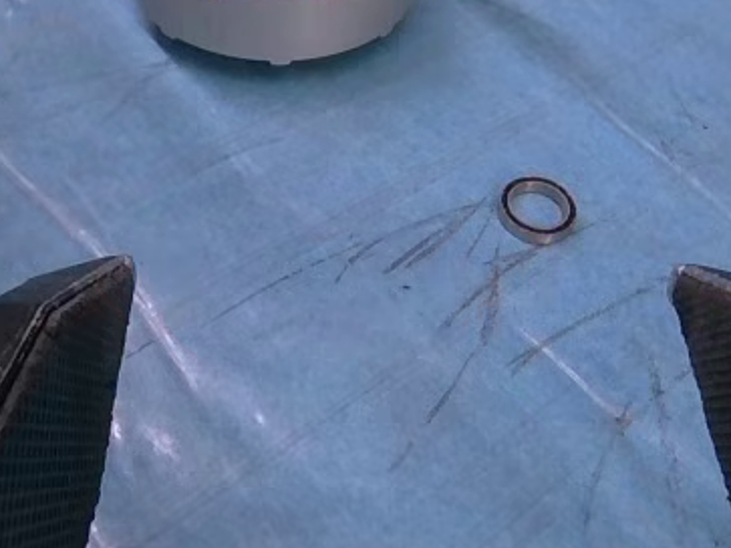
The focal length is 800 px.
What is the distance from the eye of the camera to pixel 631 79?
0.25 metres

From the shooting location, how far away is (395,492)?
6.54 inches

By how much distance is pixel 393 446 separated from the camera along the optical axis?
17.2 cm

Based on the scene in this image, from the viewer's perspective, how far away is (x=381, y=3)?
0.738 ft

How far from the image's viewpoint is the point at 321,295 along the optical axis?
0.626ft

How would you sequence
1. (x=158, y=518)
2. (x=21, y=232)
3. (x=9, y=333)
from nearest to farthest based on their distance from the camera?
1. (x=9, y=333)
2. (x=158, y=518)
3. (x=21, y=232)

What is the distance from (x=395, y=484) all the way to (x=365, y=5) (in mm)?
130

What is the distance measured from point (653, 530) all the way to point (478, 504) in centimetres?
3.5

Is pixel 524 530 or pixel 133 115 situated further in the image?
pixel 133 115

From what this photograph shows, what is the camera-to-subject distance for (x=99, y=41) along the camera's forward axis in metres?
0.23

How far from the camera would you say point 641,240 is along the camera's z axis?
0.21m

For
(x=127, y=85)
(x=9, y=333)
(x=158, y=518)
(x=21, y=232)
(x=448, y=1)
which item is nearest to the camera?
(x=9, y=333)

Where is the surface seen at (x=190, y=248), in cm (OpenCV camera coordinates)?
(-4.3, -0.6, 19.5)

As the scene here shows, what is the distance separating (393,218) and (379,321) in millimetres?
31

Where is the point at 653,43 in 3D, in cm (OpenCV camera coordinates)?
(9.3, -7.5, 25.8)

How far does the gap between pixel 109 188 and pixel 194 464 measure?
0.08 meters

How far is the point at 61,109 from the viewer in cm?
21.8

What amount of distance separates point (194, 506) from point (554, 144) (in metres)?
0.14

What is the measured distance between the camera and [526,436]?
6.92 inches

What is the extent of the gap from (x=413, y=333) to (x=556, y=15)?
0.441 ft

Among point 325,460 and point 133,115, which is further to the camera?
point 133,115

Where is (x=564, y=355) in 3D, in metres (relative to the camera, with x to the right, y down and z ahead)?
(0.045, 0.018, 0.188)

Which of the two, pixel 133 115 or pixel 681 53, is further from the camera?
pixel 681 53
